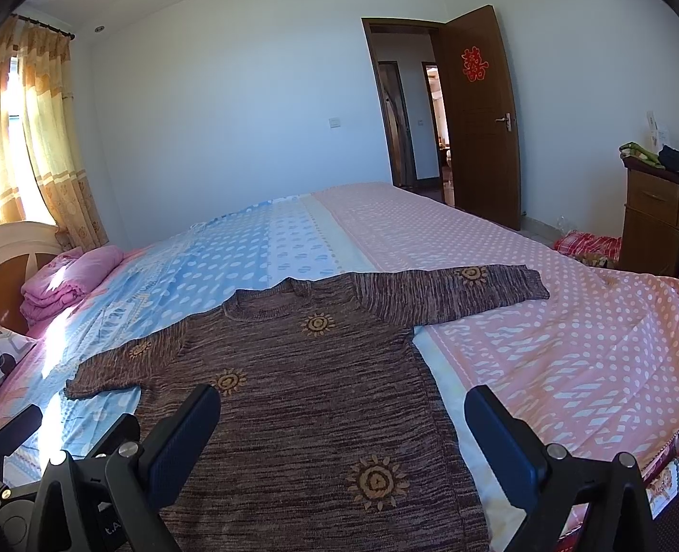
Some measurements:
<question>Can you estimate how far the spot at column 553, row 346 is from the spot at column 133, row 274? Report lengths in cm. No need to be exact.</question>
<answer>Somewhere around 127cm.</answer>
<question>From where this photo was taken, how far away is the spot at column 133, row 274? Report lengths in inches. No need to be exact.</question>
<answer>About 37in.</answer>
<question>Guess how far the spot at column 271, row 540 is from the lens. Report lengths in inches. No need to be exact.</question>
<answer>Approximately 7in.</answer>
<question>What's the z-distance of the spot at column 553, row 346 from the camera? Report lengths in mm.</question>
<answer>Approximately 284mm.</answer>
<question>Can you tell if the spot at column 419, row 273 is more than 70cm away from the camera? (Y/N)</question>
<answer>N</answer>
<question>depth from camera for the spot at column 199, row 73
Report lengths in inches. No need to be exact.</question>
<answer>I'd say 73in.</answer>
